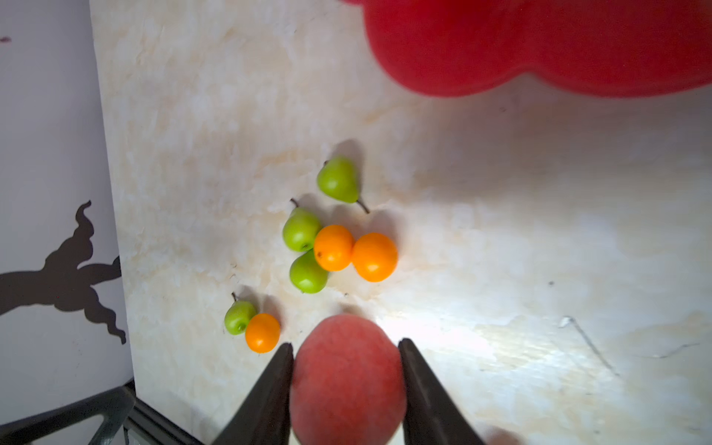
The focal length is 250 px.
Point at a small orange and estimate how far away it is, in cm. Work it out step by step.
Location: (263, 326)
Opposite edges: (247, 327), (278, 339)
Span in pixels = √((278 - 247)² + (339 - 327)²) = 33 px
Real span ≈ 3.1 cm
Distance from the camera = focal length × real span / span in pixels = 250 × 3.1 / 33 = 23.5 cm
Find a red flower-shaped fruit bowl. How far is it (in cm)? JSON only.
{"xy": [621, 48], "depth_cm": 9.8}
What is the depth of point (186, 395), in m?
0.354
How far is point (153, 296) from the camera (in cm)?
37.4
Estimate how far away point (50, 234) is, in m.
0.401
